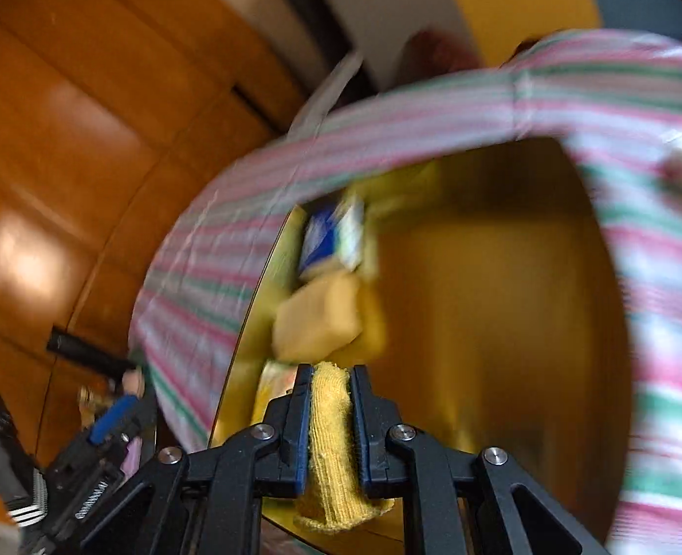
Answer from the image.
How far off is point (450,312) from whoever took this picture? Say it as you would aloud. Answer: Twenty centimetres
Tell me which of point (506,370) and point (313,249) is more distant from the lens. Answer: Point (313,249)
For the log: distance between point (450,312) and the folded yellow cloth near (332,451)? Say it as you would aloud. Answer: Fifteen centimetres
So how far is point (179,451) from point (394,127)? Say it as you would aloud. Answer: Forty-one centimetres
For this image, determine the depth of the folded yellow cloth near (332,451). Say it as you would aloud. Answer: Eight centimetres
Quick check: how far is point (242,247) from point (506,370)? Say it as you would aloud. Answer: Forty centimetres
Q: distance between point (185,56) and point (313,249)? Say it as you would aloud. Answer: One hundred eleven centimetres
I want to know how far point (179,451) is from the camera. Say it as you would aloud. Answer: Six centimetres
